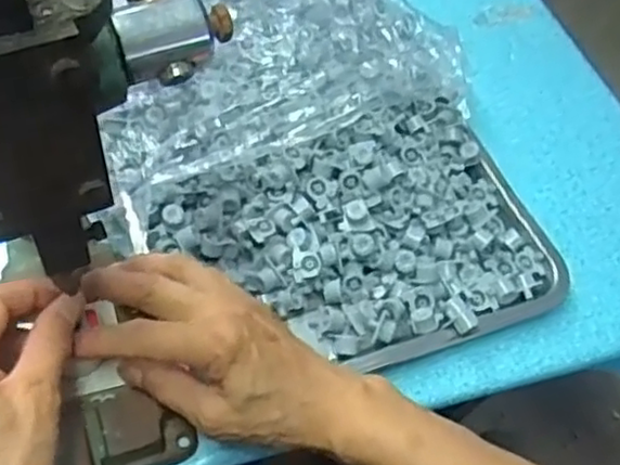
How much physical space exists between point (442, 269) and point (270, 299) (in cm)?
12.5

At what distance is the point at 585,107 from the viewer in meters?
0.630

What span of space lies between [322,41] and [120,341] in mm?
313

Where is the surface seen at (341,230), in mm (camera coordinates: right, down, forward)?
(22, -2, 499)

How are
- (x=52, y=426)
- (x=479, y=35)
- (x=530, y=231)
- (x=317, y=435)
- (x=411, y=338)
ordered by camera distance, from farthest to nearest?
(x=479, y=35) → (x=530, y=231) → (x=411, y=338) → (x=317, y=435) → (x=52, y=426)

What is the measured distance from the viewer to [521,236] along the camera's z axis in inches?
20.89

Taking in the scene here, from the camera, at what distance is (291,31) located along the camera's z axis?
58.3 cm

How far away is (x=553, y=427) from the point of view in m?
1.282

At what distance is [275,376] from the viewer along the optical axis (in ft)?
1.242

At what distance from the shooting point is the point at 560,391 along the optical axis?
128.5 centimetres

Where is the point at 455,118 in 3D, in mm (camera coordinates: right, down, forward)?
(115, -91, 574)

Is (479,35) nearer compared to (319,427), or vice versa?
(319,427)

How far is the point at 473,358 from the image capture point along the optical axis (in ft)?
1.605

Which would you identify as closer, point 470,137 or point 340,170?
point 340,170

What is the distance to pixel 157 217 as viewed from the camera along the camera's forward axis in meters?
0.488

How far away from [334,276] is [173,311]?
138 millimetres

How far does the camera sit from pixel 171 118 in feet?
1.695

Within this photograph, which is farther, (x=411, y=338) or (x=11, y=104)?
(x=411, y=338)

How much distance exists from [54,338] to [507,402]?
102.9cm

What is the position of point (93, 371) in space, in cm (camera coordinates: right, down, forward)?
(-12.7, 8.1, 40.7)

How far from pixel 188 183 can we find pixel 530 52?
35.7cm

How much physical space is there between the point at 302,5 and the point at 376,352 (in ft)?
0.997

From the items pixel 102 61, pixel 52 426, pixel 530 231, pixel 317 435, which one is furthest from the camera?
pixel 530 231
